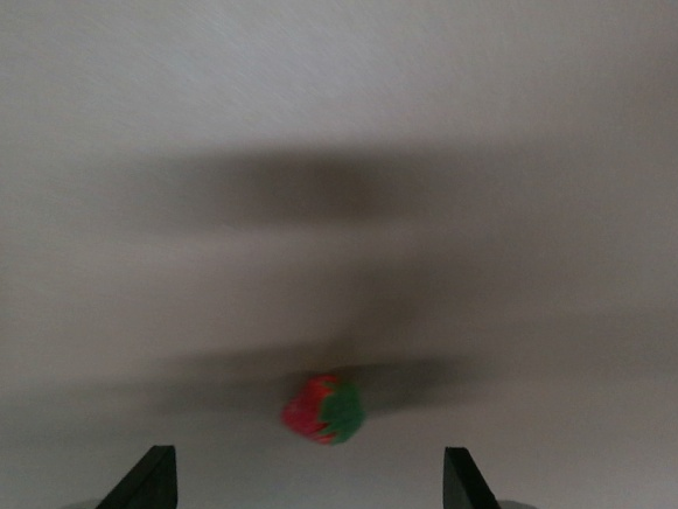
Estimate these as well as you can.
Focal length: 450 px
Is the loose strawberry less than 3 inches away from the gripper tips or not?
yes
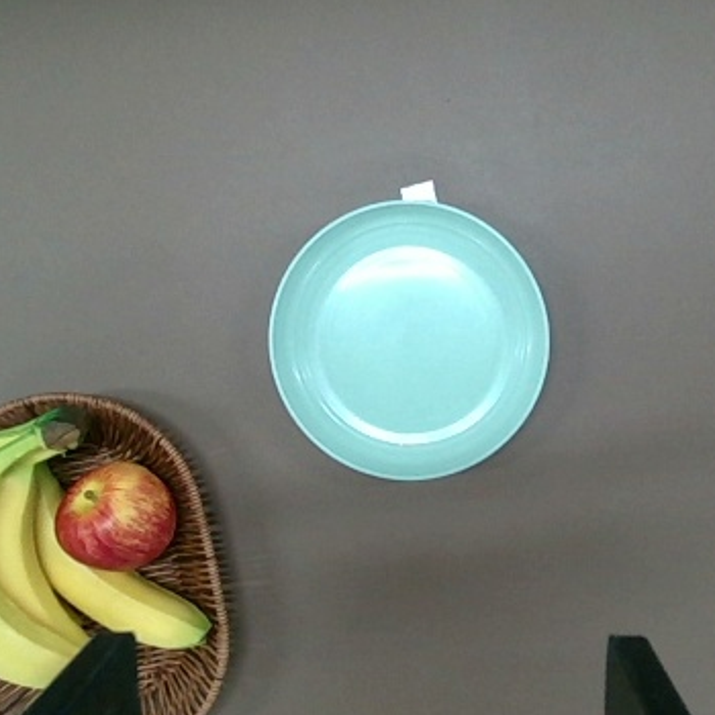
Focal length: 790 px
Is the pale mint-green plate @ (409,340) less than 10 inches away from the gripper tips or not?
no
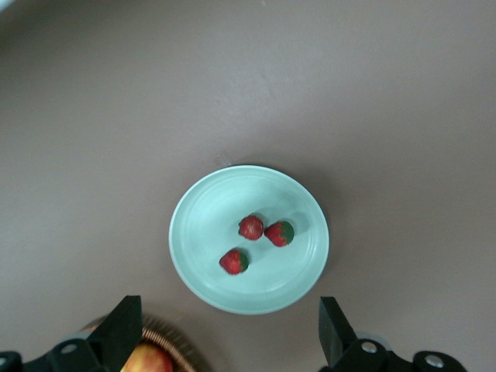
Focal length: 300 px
Is the pale mint-green plate @ (194,201) less than 20 inches away from the gripper tips or not?
yes
